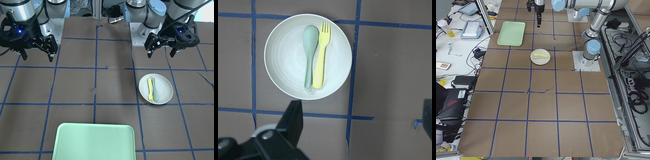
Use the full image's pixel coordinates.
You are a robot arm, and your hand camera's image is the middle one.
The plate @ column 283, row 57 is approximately 19.9 centimeters in width.
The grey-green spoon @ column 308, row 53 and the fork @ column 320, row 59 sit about 3.1 centimeters from each other.
